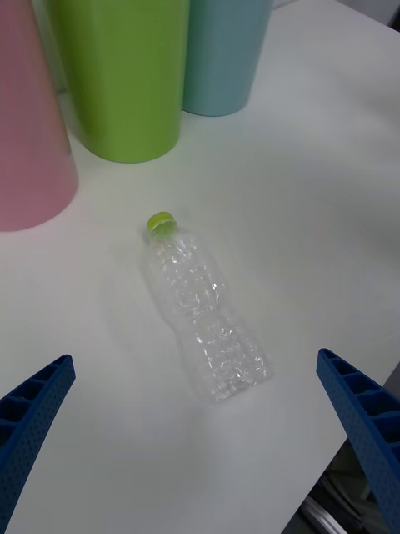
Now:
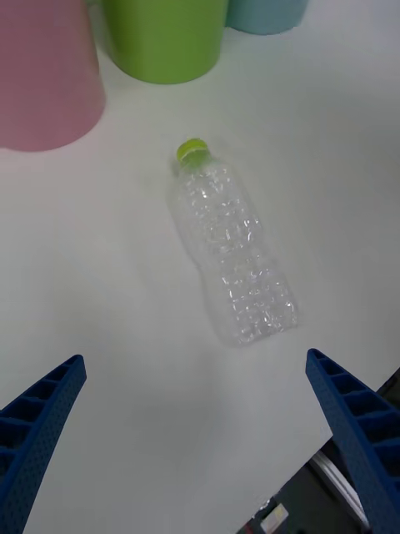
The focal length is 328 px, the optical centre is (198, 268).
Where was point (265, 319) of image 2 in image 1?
[238, 375]
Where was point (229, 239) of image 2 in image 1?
[199, 302]
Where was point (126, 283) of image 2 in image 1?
[105, 352]
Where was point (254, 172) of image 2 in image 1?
[217, 237]
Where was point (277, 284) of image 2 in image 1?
[247, 340]
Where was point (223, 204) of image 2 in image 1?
[191, 271]
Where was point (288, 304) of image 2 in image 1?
[258, 358]
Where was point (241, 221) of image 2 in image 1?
[209, 285]
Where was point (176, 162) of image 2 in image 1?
[146, 233]
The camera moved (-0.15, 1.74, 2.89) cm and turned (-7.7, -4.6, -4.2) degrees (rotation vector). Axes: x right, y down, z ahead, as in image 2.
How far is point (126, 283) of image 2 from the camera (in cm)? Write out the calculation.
Same point in image 1: (105, 352)
Lens distortion: small
Corrected for the turn = (105, 352) rotated by (7.7, 4.6, 4.2) degrees = (131, 299)
Shift in y = 299 - 283 = 16 px
Pixels from centre = 299 - 268 = 31 px
Depth = (focal length · move down - pixels from centre · move ahead) / shift = (328 · 1.74 - 31 · 2.89) / 16 = (570.72 - 89.59) / 16 = 481.13 / 16 = 30.1 cm
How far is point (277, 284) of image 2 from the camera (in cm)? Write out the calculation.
Same point in image 1: (247, 340)
Lens distortion: small
Corrected for the turn = (247, 340) rotated by (7.7, 4.6, 4.2) degrees = (269, 300)
Shift in y = 300 - 284 = 16 px
Pixels from centre = 300 - 268 = 32 px
Depth = (focal length · move down - pixels from centre · move ahead) / shift = (328 · 1.74 - 32 · 2.89) / 16 = (570.72 - 92.48) / 16 = 478.24 / 16 = 29.9 cm
